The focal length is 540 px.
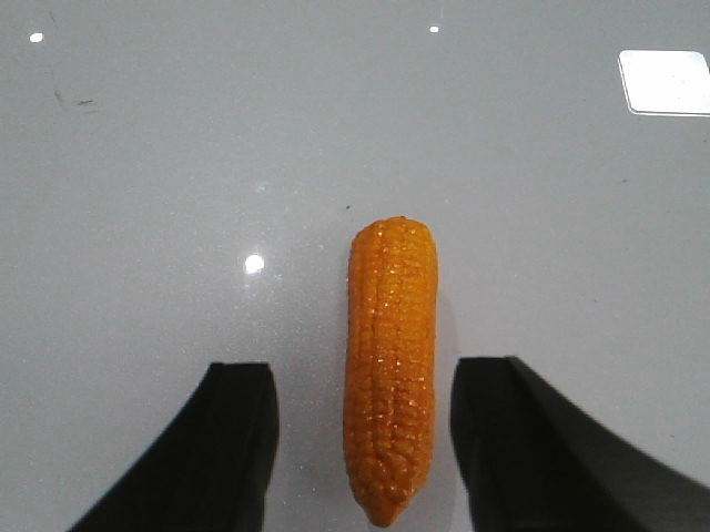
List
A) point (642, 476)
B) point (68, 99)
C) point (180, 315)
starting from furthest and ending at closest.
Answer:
1. point (68, 99)
2. point (180, 315)
3. point (642, 476)

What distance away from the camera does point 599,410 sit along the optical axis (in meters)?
0.26

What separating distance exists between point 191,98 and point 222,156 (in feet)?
0.20

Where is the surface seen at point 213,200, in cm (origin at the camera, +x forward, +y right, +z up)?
(32.8, -8.3, 3.2)

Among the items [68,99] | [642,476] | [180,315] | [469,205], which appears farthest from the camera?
[68,99]

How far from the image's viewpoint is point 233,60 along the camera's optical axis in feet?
1.28

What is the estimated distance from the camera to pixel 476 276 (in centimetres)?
29.5

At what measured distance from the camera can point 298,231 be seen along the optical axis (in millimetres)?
314

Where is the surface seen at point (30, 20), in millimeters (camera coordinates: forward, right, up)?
(424, -247, 179)

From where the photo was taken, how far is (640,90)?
361 mm

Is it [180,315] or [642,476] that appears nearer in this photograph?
[642,476]

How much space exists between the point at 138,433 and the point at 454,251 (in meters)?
0.18

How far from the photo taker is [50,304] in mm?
295

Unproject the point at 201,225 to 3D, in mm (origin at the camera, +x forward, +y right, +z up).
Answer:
(319, -87, 16)

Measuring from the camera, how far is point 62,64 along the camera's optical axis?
0.40 m

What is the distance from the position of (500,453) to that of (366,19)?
0.39 m

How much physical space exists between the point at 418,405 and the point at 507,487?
0.14m

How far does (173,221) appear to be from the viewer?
321mm

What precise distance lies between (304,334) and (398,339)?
67 mm

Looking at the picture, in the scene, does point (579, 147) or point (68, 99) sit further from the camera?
point (68, 99)

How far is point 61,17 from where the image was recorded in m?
0.42

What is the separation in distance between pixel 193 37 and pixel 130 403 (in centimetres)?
27.2
